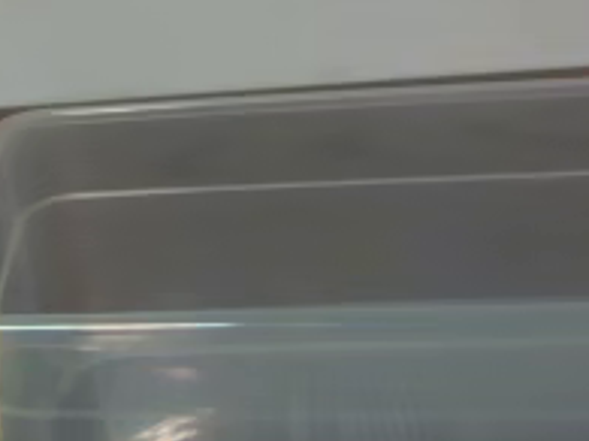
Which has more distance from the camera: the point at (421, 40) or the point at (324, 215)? the point at (421, 40)
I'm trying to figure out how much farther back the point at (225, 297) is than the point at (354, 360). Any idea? 129 millimeters
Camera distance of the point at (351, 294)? 388 millimeters
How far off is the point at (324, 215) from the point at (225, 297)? 49 millimeters
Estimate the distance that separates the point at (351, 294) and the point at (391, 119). 70 millimeters
